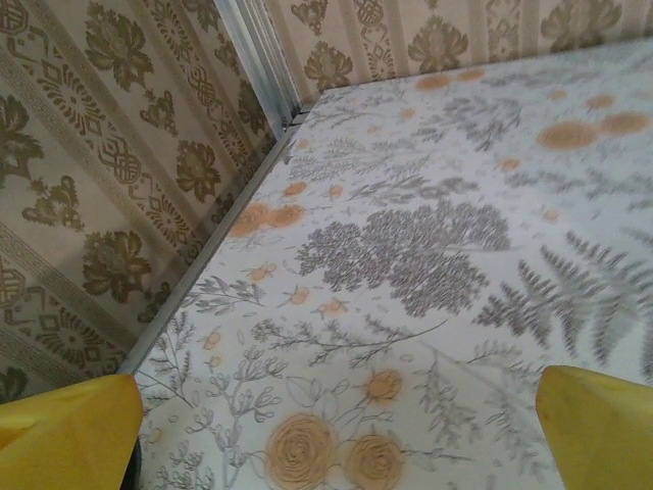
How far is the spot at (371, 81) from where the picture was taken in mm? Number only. 517
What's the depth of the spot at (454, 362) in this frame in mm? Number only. 217
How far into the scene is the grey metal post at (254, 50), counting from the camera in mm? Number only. 506
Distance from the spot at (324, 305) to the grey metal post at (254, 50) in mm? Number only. 385
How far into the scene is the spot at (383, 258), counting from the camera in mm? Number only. 288
